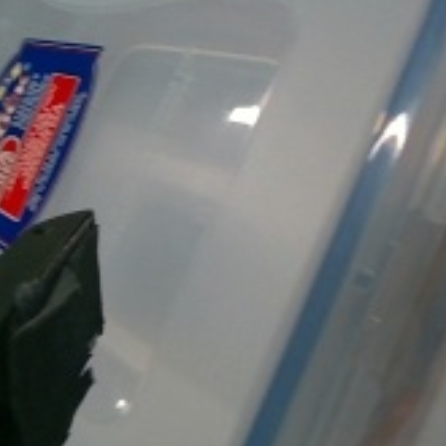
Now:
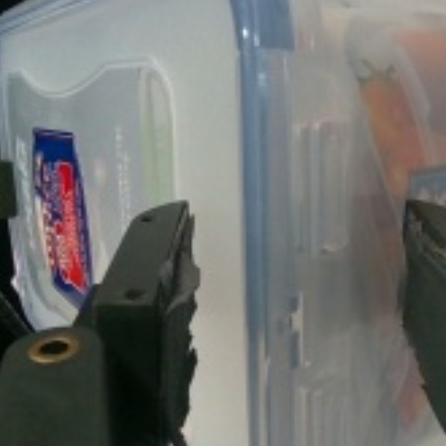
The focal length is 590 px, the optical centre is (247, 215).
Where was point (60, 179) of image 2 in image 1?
moved
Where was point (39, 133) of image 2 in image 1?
moved
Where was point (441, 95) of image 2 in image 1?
out of view
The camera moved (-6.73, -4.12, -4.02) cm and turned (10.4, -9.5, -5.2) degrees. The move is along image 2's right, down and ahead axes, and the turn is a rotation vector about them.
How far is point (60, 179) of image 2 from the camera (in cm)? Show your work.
Match in image 1: it moved, so can't triangulate
Depth ≈ 21.2 cm
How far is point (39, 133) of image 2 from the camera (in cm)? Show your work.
Match in image 1: it moved, so can't triangulate
Depth ≈ 22.1 cm
